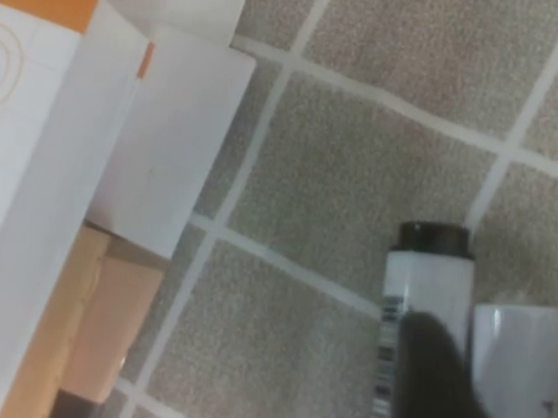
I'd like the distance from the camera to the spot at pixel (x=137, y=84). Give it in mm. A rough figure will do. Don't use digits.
One hundred forty-one millimetres.
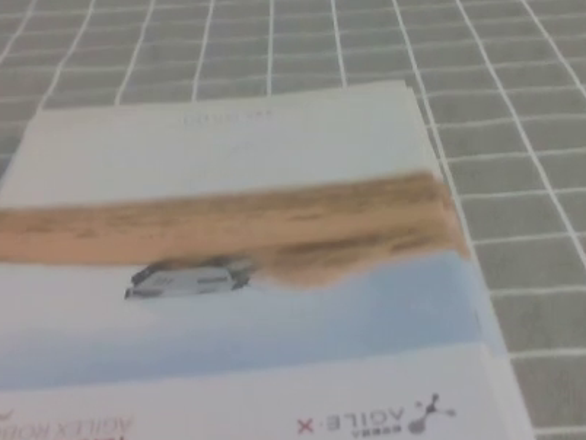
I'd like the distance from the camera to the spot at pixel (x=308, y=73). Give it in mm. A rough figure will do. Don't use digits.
Five hundred eighty-one millimetres.
